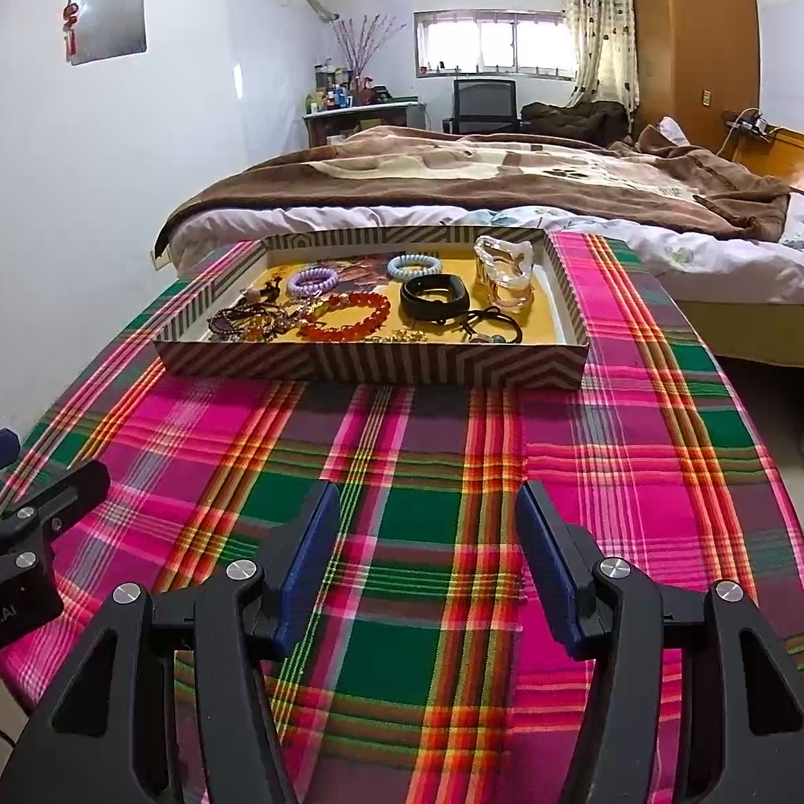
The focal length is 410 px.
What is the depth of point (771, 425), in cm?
82.1
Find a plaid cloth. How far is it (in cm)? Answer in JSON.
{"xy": [414, 691], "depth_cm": 12.6}
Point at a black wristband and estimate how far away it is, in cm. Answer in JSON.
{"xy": [418, 308], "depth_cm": 31.5}
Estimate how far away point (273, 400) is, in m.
0.266
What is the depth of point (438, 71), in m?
2.279
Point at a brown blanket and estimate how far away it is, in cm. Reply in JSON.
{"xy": [392, 180], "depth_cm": 94.0}
